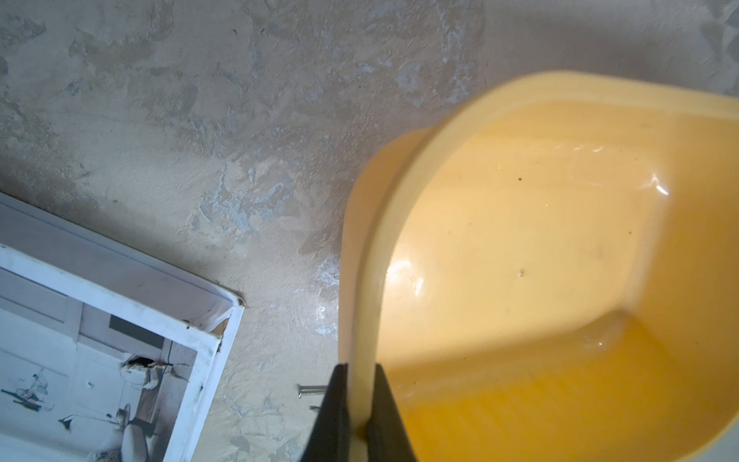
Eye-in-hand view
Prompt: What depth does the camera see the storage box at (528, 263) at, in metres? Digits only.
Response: 0.163

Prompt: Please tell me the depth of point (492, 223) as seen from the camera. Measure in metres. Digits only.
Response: 0.147

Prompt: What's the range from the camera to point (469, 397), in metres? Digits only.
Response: 0.162

